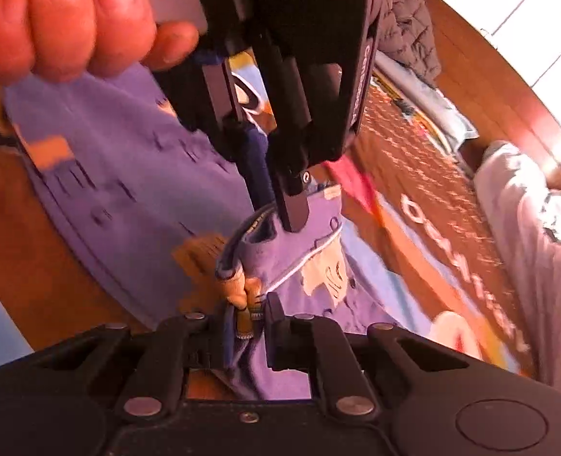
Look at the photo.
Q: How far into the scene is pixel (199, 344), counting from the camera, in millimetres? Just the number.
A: 93
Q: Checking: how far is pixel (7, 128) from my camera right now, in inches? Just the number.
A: 6.0
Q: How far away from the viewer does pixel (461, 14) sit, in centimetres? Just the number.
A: 148.2
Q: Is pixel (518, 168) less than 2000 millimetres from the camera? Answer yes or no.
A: Yes.
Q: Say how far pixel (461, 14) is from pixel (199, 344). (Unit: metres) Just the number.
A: 2.039
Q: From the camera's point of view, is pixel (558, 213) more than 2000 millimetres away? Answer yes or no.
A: No.
